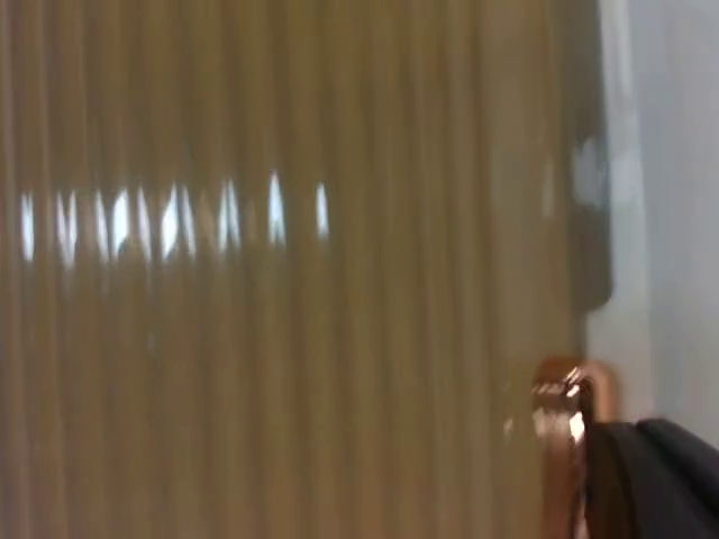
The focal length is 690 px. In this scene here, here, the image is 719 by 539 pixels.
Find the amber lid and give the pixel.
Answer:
(281,337)

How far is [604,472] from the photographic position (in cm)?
10.9

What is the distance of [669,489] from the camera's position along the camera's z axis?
93mm

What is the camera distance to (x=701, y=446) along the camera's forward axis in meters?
0.107
